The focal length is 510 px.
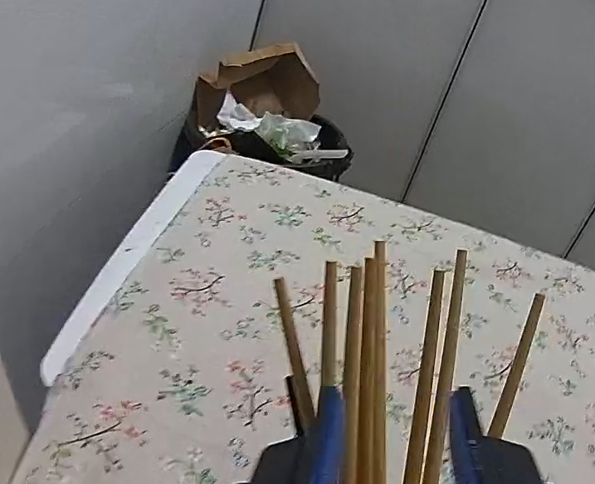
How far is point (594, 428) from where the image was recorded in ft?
1.32

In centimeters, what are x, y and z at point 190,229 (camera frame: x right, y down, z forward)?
(-10.6, -1.3, 49.7)

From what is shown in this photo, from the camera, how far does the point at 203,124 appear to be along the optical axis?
2.646ft

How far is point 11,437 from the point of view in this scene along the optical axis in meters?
0.28

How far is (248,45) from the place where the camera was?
38.00 inches

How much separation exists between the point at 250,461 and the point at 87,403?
120 mm

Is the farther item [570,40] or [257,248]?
[570,40]

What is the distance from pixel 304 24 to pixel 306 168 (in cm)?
36.8

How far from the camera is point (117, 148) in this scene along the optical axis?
60.8 cm

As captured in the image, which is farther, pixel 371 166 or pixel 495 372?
pixel 371 166

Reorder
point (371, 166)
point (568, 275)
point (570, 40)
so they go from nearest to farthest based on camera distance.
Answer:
point (568, 275), point (570, 40), point (371, 166)

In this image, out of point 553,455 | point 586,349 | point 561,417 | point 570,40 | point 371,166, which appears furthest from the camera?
point 371,166

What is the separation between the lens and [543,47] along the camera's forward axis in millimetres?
836

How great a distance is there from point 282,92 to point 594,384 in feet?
2.28

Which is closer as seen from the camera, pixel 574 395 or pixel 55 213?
pixel 574 395

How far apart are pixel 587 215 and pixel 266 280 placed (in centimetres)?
84.3

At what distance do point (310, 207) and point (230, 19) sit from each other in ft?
1.40

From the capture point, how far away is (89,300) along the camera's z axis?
409 millimetres

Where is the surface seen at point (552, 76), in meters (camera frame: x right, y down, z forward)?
(0.475, -0.330, 0.862)

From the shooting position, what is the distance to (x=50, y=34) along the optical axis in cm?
38.8

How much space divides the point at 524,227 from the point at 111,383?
958 millimetres

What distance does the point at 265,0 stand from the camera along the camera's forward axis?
92.5 centimetres

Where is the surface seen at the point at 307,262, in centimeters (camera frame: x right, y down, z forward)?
(1.0, 2.0, 50.8)
